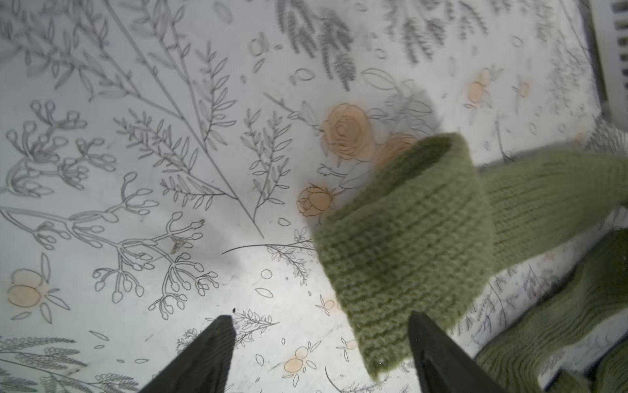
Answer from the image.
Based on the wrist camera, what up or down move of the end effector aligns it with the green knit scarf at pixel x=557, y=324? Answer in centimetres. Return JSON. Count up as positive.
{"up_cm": -12.1}
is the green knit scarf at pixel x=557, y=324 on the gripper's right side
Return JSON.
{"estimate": true}
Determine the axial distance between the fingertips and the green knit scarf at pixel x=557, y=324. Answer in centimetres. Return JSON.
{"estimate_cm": 8.3}
